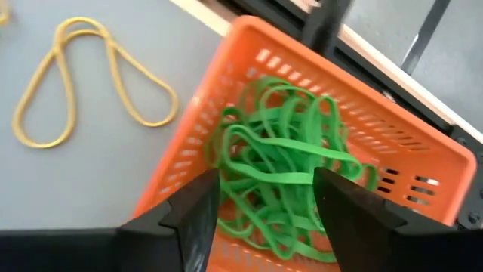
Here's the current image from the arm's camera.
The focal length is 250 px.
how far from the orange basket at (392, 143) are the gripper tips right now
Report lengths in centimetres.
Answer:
10.0 centimetres
